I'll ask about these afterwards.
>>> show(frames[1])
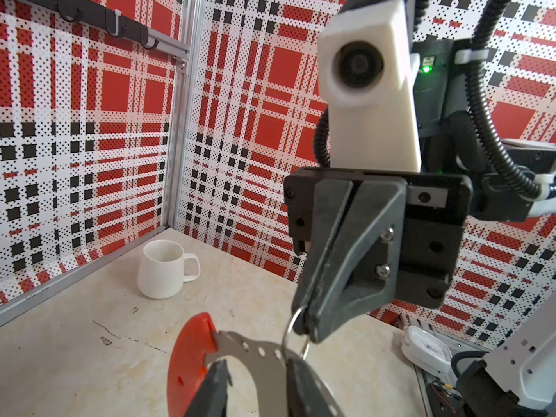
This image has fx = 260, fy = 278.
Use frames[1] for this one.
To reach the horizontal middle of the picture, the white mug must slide right.
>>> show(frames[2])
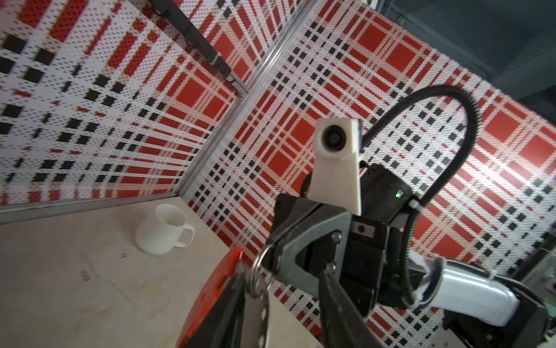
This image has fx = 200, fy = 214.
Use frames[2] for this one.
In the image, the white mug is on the left.
